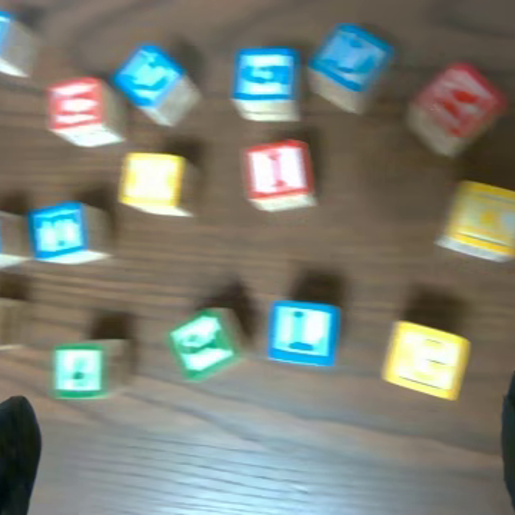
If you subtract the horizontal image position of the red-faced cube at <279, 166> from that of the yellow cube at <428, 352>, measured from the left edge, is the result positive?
yes
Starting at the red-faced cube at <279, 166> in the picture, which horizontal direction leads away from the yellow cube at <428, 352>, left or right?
left
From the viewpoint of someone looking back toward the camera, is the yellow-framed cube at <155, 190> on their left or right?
right
